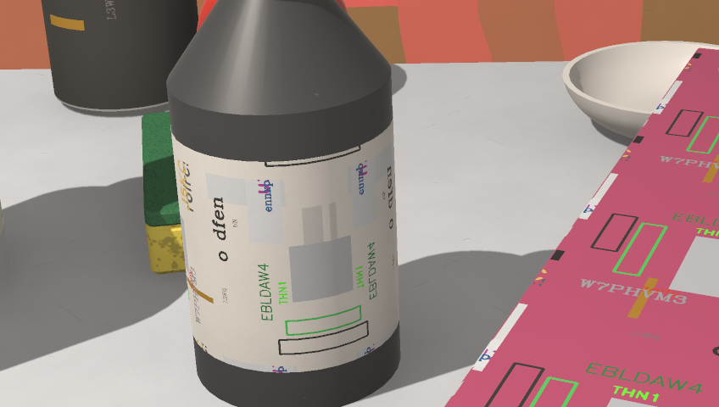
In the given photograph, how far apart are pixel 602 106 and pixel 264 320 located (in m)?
0.230

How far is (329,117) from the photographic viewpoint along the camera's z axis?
386 millimetres

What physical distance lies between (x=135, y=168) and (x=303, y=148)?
23.1cm

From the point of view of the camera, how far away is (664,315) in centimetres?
35.3

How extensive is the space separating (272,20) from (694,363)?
5.85 inches

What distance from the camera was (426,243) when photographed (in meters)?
0.524

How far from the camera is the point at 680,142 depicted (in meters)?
0.455

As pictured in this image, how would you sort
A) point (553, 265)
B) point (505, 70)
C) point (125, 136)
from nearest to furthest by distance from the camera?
point (553, 265), point (125, 136), point (505, 70)

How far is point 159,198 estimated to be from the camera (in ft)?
1.669

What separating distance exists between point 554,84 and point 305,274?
1.002ft

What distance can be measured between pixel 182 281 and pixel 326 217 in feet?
0.404

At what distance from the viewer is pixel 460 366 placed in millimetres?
444

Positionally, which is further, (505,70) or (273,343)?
(505,70)

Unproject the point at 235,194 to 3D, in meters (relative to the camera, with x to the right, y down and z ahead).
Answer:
(-0.035, -0.003, 0.394)

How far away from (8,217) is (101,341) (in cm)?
11.6

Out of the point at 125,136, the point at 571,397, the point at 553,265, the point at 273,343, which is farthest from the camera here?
the point at 125,136

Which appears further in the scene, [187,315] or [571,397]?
[187,315]

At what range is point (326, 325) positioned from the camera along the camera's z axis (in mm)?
412

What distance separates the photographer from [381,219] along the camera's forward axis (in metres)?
0.413

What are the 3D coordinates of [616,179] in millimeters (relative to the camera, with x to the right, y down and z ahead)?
(80, -8, 431)

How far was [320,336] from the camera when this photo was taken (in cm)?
41.2

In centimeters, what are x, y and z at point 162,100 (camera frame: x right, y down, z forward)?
(-9.4, -4.9, 66.0)

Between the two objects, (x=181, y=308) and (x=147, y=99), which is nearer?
(x=181, y=308)
